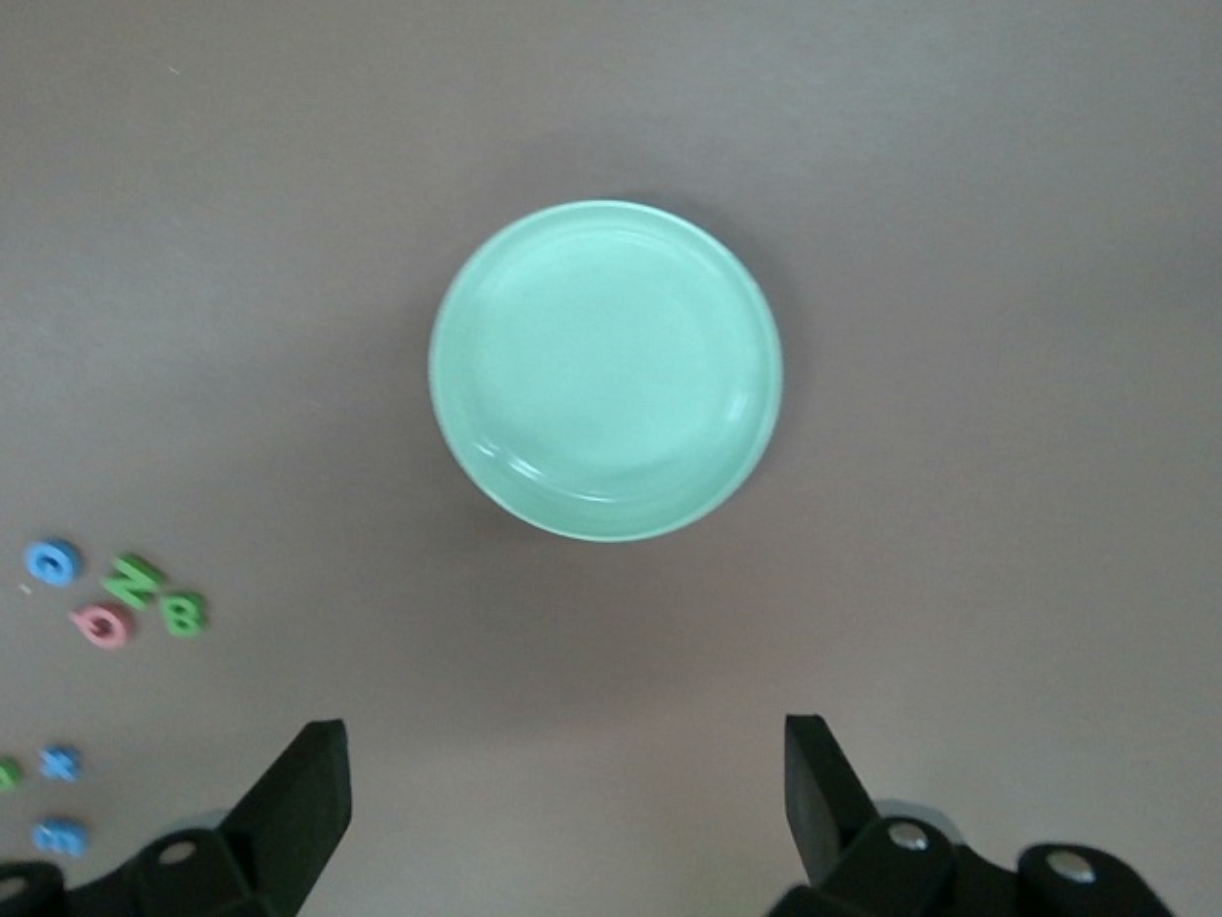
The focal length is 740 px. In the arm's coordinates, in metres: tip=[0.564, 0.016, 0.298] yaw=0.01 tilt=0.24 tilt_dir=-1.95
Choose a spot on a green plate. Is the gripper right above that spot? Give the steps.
Green plate: at (606, 369)
Going straight down, the gripper lands at: (636, 397)
Offset right in the image ≈ -0.018 m
Offset up in the image ≈ 0.017 m
Image right, in the arm's axes = (cos(yaw), sin(yaw)) = (cos(0.01), sin(0.01)) = (1.000, 0.010)
Image up, in the arm's axes = (-sin(yaw), cos(yaw)) = (-0.010, 1.000)
Move = offset right * image right + offset up * image up = -0.018 * (1.000, 0.010) + 0.017 * (-0.010, 1.000) = (-0.018, 0.017) m
Goal = tip + move = (0.564, 0.016) + (-0.018, 0.017) = (0.546, 0.033) m
Distance to move = sqrt((-0.018)^2 + 0.017^2) = 0.025 m
Lined up (within 0.02 m)? 0.025 >= 0.02, so no
